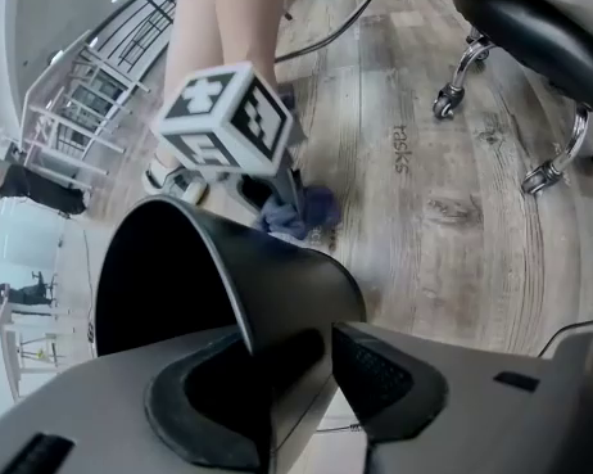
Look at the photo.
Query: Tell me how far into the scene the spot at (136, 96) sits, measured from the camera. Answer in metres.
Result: Close to 1.464 metres.
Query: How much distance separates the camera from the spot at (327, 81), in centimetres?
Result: Its depth is about 39.0 centimetres.
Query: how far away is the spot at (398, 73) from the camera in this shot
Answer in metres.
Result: Close to 0.315 metres.
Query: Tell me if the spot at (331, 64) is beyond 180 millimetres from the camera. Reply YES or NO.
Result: YES
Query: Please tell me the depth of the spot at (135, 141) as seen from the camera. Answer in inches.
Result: The camera is 37.6 inches from the spot at (135, 141).
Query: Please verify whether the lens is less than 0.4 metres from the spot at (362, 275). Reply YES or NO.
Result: YES
